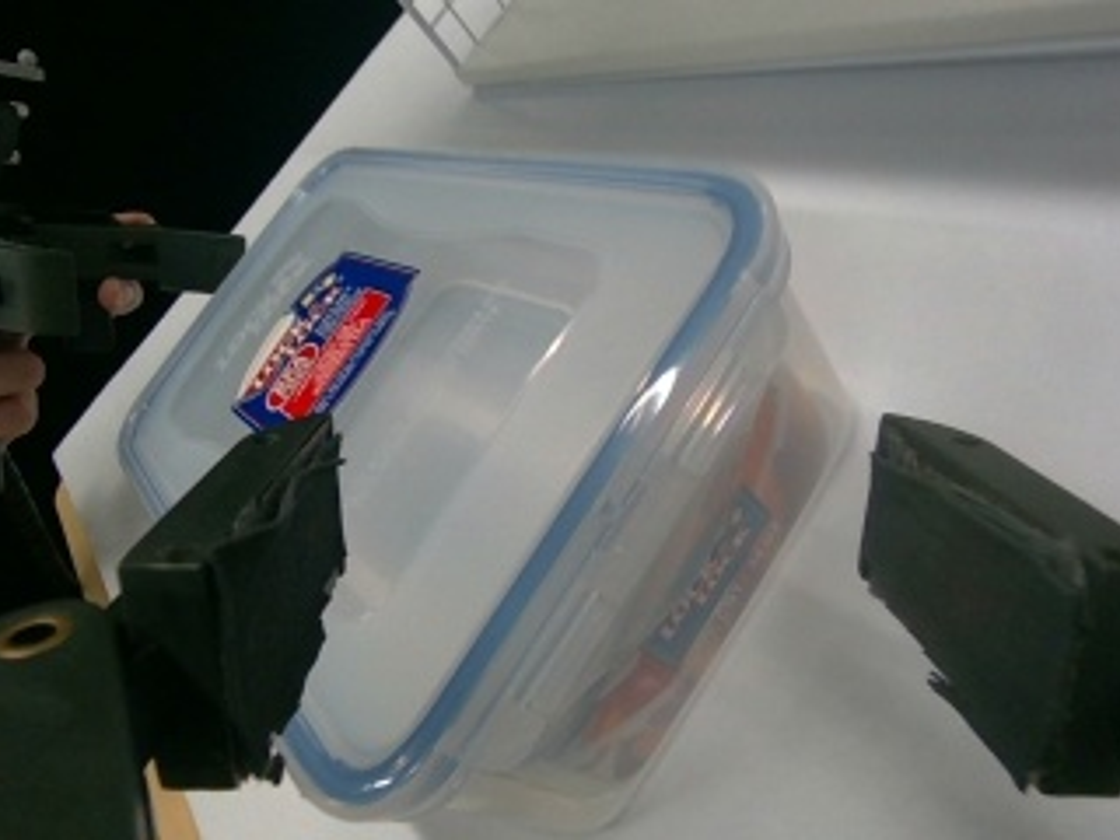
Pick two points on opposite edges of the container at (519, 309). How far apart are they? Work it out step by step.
Actual size ≈ 12.4 cm
Edges: (287, 764), (645, 167)
Size in pixels = √((645 - 287)² + (764 - 167)²) = 696 px
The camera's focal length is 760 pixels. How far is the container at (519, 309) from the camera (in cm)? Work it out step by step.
Distance = focal length × actual size / size in pixels = 760 × 12.4 / 696 = 13.5 cm
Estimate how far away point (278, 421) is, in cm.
17.9
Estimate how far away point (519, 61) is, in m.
0.343
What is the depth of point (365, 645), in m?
0.127
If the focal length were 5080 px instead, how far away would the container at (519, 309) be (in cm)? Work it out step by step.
Distance = focal length × actual size / size in pixels = 5080 × 12.4 / 696 = 90.5 cm
